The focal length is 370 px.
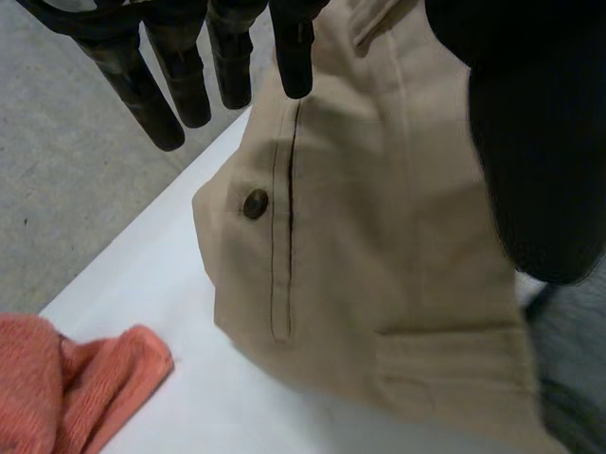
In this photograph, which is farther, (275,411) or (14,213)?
(14,213)

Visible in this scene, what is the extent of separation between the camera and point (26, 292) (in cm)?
52.0

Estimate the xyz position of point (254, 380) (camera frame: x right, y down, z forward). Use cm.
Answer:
(-2.6, 7.9, 19.5)

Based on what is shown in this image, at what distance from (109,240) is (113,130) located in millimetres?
169

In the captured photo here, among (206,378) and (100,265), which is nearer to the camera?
(206,378)

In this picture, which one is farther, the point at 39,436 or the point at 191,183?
the point at 191,183

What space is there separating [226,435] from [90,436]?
0.345ft

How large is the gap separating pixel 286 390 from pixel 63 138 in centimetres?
51.7

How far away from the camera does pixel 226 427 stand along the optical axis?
7.21 inches

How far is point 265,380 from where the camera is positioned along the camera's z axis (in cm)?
19.2

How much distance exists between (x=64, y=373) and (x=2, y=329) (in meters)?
0.051

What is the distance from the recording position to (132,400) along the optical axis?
228 millimetres

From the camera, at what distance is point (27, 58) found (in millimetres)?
486

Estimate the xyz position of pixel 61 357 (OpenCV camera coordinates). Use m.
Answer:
(-0.178, 0.093, 0.269)

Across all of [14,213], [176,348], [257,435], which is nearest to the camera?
[257,435]

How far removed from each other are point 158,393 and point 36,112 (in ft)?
1.532

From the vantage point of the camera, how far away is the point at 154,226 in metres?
0.493

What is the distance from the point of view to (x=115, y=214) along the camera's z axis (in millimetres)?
572

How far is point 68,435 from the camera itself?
21.5 cm

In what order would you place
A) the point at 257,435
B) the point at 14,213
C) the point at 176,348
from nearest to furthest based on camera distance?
1. the point at 257,435
2. the point at 176,348
3. the point at 14,213

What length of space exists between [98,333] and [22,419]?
0.495 ft

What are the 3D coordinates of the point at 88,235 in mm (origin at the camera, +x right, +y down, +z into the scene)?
(-323, 9, 555)

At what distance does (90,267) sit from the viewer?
1.774 ft
